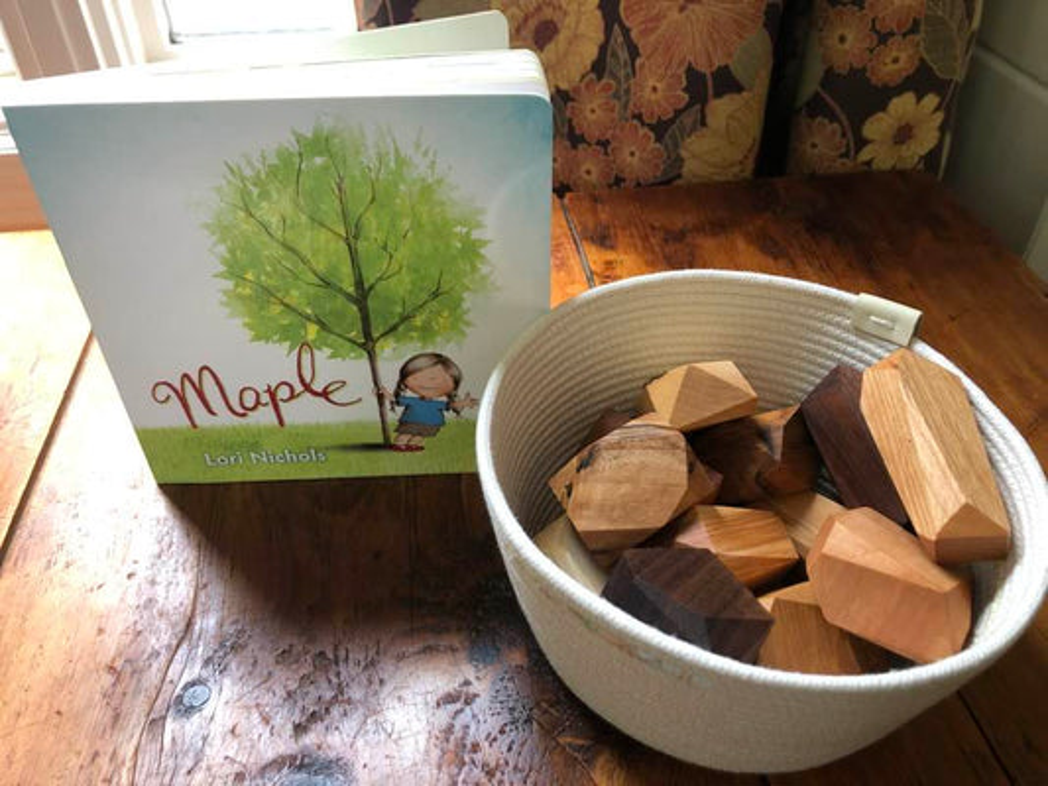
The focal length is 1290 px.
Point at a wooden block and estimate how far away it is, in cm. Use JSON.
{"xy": [936, 458], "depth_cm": 43.6}
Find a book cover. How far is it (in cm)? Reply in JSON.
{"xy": [301, 256], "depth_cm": 46.9}
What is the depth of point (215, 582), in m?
0.492
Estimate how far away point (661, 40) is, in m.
0.652
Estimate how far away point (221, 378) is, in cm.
50.1
